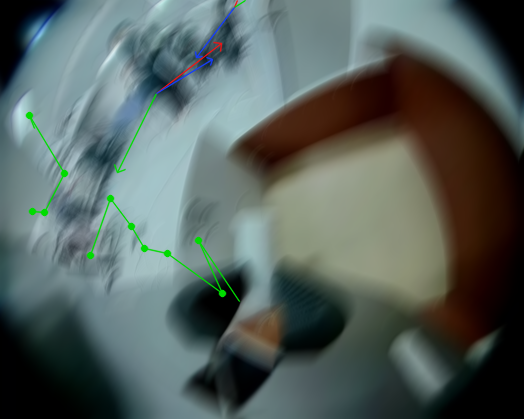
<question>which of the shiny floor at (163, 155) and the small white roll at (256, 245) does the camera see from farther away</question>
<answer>shiny floor</answer>
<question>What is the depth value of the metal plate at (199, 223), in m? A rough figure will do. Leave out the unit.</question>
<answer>0.13</answer>
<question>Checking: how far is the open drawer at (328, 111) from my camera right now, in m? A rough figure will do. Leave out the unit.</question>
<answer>0.13</answer>
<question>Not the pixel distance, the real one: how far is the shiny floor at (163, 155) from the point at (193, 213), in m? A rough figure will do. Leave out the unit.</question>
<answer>1.65</answer>
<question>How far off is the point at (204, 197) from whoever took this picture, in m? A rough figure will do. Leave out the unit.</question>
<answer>0.15</answer>
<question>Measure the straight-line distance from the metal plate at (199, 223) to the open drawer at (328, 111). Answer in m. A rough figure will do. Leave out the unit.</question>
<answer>0.22</answer>
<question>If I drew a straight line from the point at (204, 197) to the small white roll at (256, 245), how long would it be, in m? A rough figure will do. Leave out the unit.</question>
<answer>0.10</answer>
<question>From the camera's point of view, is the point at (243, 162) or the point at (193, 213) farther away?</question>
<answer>point at (243, 162)</answer>
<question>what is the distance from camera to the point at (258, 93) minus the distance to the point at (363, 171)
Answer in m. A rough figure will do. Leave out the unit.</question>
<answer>1.00</answer>
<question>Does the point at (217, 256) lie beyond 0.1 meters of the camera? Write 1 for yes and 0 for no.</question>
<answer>1</answer>
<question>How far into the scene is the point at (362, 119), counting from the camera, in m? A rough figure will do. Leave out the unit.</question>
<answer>0.13</answer>
